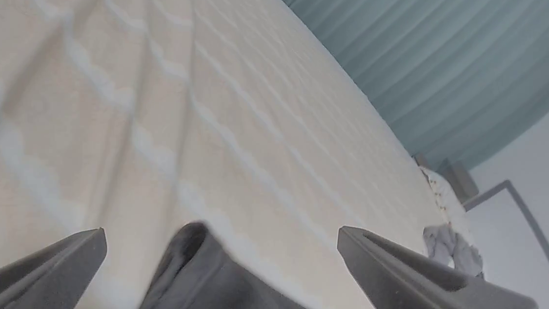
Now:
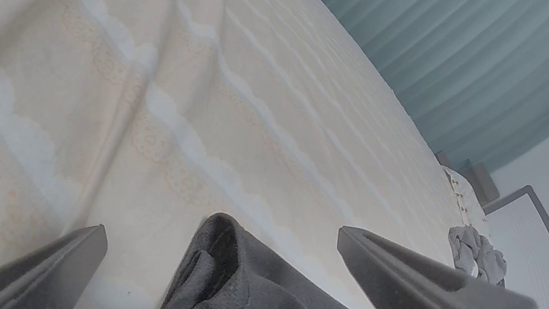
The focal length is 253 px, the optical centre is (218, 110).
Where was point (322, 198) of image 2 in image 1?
[281, 207]
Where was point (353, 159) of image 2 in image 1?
[315, 170]
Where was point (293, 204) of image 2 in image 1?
[252, 213]
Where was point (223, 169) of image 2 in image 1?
[189, 188]
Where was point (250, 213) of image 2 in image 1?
[212, 223]
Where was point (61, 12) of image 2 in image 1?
[53, 66]
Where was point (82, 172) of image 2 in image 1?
[80, 196]
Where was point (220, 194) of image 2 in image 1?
[186, 208]
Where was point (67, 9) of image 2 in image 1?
[58, 62]
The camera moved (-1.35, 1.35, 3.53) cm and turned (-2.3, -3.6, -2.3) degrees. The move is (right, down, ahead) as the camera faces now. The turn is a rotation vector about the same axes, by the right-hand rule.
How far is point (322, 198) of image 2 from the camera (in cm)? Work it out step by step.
Match in image 1: (281, 207)
Lens distortion: too large to triangulate
Estimated depth ≈ 18.3 cm
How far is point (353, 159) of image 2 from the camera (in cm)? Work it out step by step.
Match in image 1: (315, 170)
Lens distortion: too large to triangulate
Estimated depth ≈ 26.4 cm
